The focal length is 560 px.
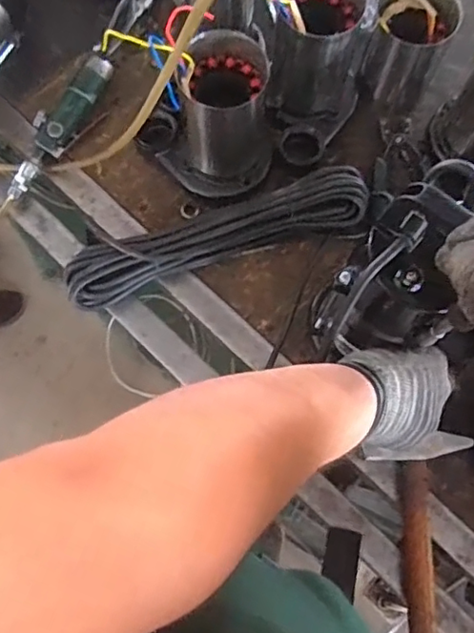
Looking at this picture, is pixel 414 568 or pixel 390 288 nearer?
pixel 390 288

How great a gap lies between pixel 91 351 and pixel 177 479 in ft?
4.088

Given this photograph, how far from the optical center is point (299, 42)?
58.8 cm

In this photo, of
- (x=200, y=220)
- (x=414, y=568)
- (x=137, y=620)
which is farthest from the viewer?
(x=200, y=220)

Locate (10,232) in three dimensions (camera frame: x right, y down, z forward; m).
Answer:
(-0.579, -0.217, 1.429)

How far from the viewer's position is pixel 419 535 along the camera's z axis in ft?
1.917

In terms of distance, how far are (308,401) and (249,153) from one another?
0.405 m

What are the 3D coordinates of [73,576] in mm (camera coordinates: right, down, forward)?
(-55, 88, 193)

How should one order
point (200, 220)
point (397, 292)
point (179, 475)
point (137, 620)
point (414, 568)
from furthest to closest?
1. point (200, 220)
2. point (414, 568)
3. point (397, 292)
4. point (179, 475)
5. point (137, 620)

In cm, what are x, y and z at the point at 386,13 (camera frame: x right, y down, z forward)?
(17.1, -34.7, 63.8)

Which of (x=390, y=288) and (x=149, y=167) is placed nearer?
(x=390, y=288)

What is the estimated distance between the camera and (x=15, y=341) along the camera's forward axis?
1.445 meters

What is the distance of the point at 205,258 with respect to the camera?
2.145 ft

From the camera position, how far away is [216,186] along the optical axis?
0.686m

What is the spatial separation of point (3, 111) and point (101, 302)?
36.2 cm

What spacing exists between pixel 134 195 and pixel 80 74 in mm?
171

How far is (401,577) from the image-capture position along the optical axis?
590 millimetres

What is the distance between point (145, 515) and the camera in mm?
219

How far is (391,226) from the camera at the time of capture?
39.3 centimetres

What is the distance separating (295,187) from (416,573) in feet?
1.423

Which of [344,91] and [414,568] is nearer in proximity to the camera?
[414,568]

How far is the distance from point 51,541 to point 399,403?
1.056 ft

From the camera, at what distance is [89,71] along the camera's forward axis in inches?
27.57
